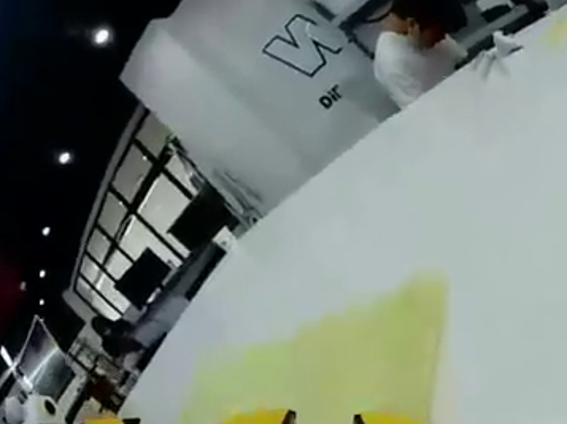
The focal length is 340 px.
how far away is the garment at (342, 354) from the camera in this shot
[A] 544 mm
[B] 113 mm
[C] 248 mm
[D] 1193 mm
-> [C]
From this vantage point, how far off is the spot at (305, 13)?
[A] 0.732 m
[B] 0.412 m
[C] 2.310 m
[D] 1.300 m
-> [C]
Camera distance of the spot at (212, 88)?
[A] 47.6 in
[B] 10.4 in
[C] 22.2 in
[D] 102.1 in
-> [D]
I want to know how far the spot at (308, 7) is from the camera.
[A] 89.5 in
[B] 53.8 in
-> [A]
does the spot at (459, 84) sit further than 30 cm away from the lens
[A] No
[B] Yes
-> [B]
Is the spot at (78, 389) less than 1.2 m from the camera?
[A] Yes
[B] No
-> [A]
